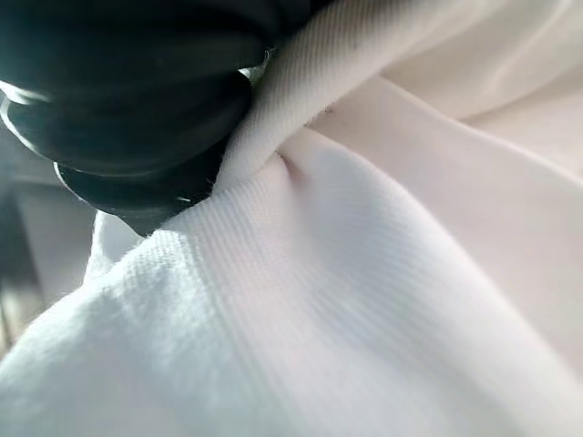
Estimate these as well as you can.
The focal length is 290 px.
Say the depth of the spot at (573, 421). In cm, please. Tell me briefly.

The distance from the camera to the spot at (573, 421) is 6.1 cm.

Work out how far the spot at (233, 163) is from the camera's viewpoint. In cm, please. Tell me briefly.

In camera coordinates, the spot at (233, 163) has a depth of 6.3 cm.

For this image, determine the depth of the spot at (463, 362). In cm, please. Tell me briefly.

The camera sees the spot at (463, 362) at a depth of 5.7 cm.

